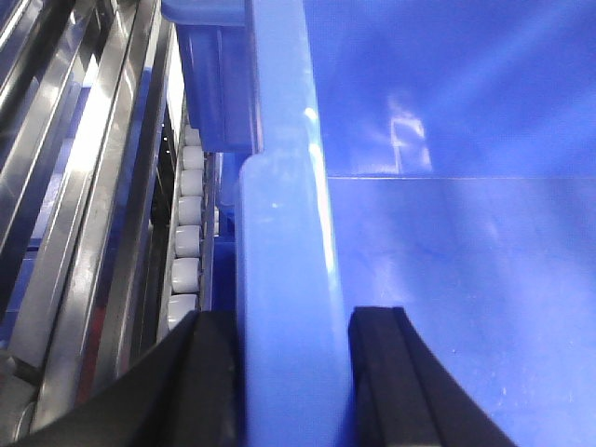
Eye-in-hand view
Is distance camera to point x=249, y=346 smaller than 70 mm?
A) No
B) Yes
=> A
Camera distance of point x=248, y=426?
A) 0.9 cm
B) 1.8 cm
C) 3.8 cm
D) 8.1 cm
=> D
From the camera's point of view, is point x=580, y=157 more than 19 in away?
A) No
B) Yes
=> A
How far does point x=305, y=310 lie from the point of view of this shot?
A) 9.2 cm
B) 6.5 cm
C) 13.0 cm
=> A
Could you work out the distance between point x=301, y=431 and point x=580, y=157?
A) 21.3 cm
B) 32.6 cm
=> B
